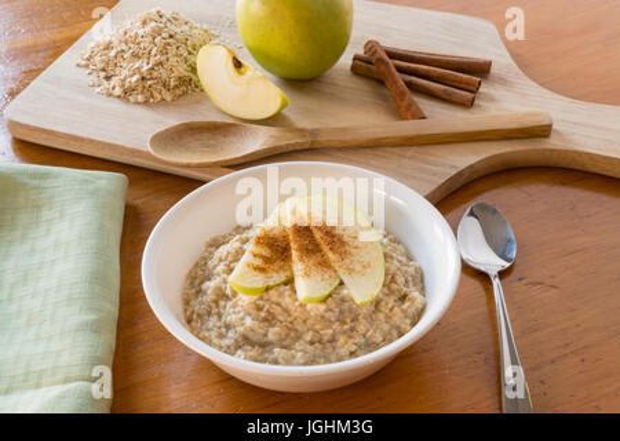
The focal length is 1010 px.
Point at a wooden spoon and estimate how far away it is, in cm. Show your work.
Position in the image: (331, 137)
Endpoints: (149, 148), (551, 123)
Size in the image = sqrt((551 - 149)**2 + (148 - 123)**2) = 403 px
Physical size ~ 24.2 cm
Distance from the camera = focal length * physical size / size in the image = 1010 * 24.2 / 403 = 60.7 cm
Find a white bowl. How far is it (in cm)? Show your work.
Position in the image: (219, 219)
Endpoints: (142, 269), (459, 272)
Size in the image = sqrt((459 - 142)**2 + (272 - 269)**2) = 317 px
Physical size ~ 15.7 cm
Distance from the camera = focal length * physical size / size in the image = 1010 * 15.7 / 317 = 50.0 cm
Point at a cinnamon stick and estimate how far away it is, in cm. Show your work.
Position in the image: (431, 73)
Endpoints: (354, 55), (480, 84)
Size in the image = sqrt((480 - 354)**2 + (84 - 55)**2) = 129 px
Physical size ~ 8.3 cm
Distance from the camera = focal length * physical size / size in the image = 1010 * 8.3 / 129 = 65.0 cm
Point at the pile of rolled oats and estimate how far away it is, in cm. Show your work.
Position in the image: (146, 58)
Endpoints: (90, 73), (210, 40)
Size in the image = sqrt((210 - 90)**2 + (73 - 40)**2) = 124 px
Physical size ~ 8.1 cm
Distance from the camera = focal length * physical size / size in the image = 1010 * 8.1 / 124 = 66.0 cm
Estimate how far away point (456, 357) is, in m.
0.496
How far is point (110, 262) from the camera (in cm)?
53.6
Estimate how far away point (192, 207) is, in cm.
51.9
